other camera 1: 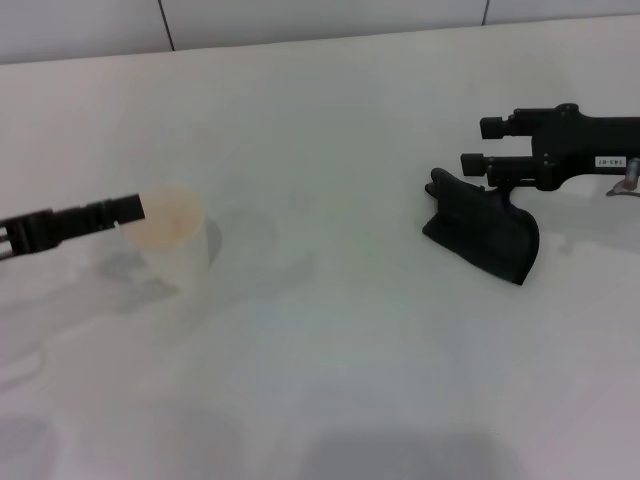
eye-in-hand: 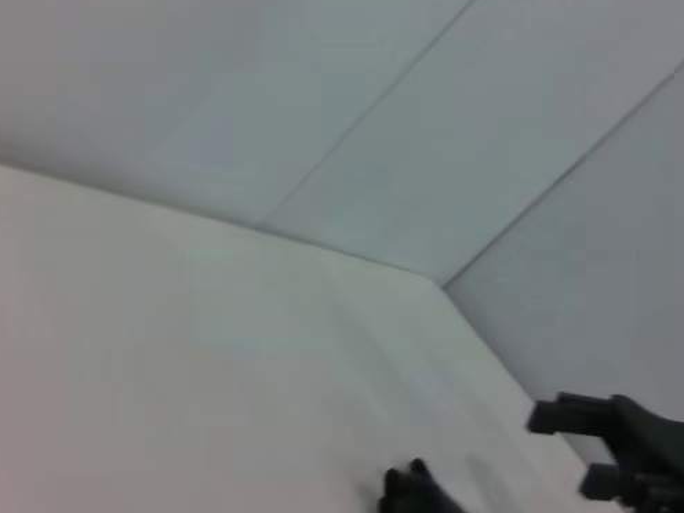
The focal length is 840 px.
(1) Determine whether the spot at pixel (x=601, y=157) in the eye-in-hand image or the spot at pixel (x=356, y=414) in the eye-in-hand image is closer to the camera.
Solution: The spot at pixel (x=356, y=414) in the eye-in-hand image
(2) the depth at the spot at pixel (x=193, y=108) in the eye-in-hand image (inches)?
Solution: 21.6 in
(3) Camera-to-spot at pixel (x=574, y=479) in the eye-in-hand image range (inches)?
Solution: 33.1 in
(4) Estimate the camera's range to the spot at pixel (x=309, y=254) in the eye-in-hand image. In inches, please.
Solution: 29.4 in
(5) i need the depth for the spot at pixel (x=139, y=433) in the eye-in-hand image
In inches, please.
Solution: 15.5 in
